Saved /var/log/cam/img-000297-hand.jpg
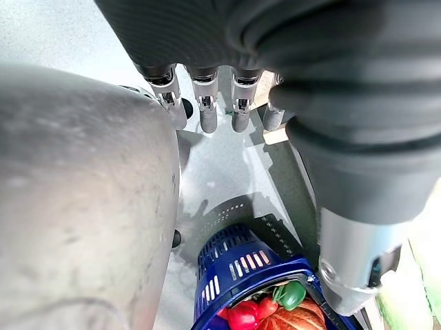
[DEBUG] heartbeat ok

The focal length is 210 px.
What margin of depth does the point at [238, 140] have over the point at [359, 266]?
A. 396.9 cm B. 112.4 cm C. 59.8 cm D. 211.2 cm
C
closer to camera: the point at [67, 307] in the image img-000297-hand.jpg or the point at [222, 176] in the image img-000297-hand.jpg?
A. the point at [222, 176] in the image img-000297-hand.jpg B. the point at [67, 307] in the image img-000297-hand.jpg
B
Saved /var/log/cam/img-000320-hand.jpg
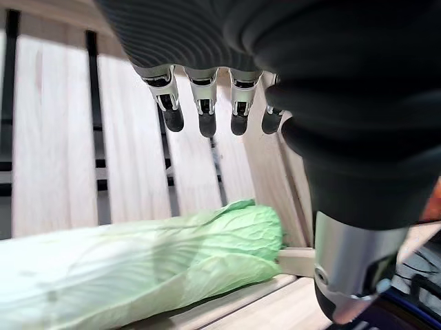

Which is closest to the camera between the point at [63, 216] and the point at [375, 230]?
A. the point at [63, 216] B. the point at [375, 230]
B
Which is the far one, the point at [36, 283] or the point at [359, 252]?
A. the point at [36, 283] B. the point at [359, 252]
A
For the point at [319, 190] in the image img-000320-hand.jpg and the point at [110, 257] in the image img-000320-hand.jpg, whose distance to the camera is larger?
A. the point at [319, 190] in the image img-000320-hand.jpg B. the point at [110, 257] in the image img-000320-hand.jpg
B
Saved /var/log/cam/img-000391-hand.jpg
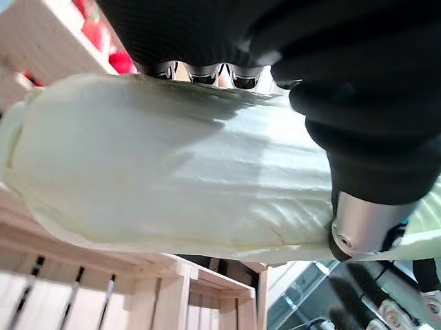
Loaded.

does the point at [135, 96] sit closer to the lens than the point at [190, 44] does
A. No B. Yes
A
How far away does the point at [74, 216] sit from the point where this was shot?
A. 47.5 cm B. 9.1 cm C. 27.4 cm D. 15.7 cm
B
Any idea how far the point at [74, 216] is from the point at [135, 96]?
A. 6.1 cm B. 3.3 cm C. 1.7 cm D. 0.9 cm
A
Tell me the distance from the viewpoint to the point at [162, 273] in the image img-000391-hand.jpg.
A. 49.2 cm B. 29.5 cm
A
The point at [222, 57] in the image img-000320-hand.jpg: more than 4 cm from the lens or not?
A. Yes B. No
A
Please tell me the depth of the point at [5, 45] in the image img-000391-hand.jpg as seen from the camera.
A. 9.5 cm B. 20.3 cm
B
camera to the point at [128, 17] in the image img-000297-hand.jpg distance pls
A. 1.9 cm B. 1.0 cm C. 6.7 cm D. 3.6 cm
C
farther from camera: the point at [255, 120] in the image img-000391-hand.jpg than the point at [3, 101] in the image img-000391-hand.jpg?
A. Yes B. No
B
